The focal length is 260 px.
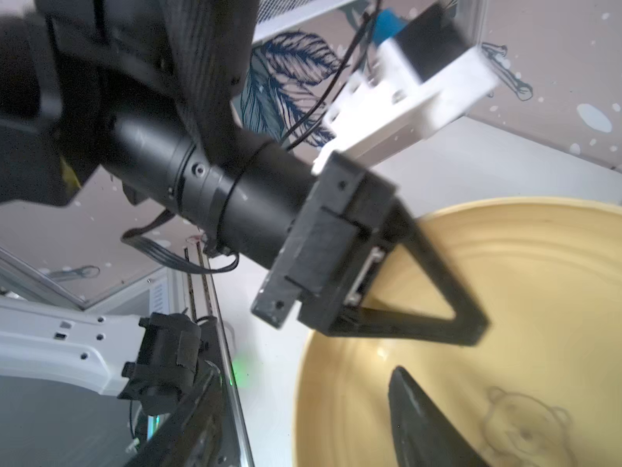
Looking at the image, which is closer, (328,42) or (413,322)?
(413,322)

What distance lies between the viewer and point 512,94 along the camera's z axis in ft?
1.93

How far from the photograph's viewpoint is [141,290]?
545mm

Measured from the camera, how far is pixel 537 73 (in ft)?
1.74

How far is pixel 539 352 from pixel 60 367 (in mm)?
361

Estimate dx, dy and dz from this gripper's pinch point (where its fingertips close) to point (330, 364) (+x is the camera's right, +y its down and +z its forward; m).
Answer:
(0.013, 0.019, 0.052)

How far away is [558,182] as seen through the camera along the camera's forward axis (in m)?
0.47

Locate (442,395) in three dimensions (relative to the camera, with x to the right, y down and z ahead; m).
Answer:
(0.069, 0.080, 0.139)

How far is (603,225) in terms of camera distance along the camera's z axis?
0.356 ft

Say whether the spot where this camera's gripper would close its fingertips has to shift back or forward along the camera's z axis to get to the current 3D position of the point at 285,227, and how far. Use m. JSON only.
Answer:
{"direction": "forward", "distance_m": 0.019}

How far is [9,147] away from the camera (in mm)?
92

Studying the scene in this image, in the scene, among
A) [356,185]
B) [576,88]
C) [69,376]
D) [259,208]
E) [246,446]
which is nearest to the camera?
[356,185]

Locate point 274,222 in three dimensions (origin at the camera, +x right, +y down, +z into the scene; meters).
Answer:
(-0.016, -0.004, 0.114)

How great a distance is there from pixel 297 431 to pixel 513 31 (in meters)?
0.75

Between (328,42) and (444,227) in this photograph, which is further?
(328,42)

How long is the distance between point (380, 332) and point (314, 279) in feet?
0.17

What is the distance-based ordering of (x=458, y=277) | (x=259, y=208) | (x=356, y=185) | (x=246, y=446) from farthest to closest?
(x=246, y=446) > (x=458, y=277) > (x=259, y=208) > (x=356, y=185)

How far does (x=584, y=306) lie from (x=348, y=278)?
106 mm

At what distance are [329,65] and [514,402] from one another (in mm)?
558

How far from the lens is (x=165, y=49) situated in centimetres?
9.0

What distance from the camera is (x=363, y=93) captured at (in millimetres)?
130

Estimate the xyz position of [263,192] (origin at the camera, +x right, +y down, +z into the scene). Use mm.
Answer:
(-21, -17, 115)

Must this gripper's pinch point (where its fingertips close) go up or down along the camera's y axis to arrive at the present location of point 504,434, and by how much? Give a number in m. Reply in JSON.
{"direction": "down", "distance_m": 0.040}

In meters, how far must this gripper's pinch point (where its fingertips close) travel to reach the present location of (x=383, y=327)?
0.05

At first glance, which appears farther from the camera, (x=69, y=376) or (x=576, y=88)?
(x=576, y=88)

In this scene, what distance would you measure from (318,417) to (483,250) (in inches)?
4.62

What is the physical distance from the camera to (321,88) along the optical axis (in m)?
0.54
